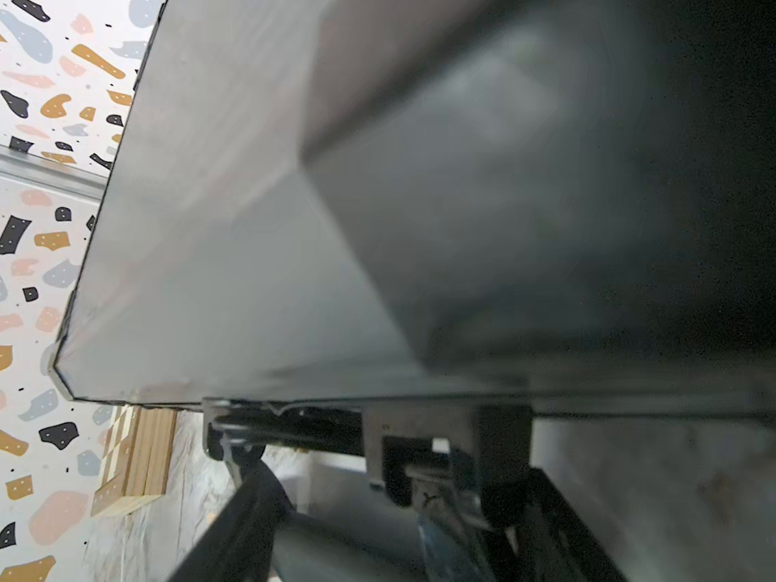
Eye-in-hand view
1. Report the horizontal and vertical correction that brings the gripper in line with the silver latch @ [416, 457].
4 mm to the right, 3 mm up
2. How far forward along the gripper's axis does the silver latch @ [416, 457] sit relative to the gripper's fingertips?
6 mm
